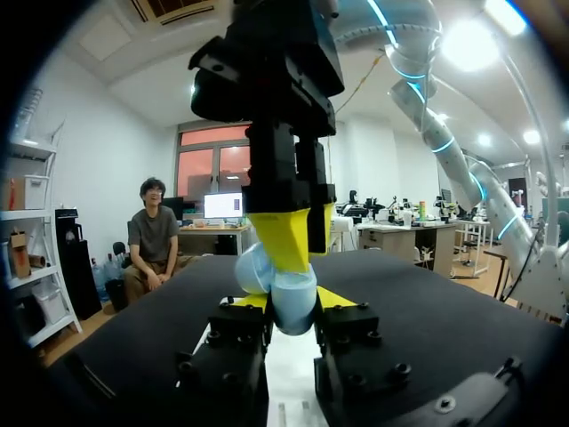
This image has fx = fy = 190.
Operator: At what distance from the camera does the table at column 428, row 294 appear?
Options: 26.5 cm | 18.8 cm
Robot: 26.5 cm
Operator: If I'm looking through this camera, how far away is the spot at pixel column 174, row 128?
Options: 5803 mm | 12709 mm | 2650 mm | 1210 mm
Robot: 2650 mm
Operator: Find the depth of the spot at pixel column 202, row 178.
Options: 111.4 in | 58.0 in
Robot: 111.4 in
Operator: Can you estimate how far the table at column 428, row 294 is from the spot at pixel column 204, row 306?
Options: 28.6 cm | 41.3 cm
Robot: 41.3 cm
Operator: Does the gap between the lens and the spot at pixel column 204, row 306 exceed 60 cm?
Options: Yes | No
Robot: No
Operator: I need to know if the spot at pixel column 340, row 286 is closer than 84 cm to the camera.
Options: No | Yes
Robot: Yes
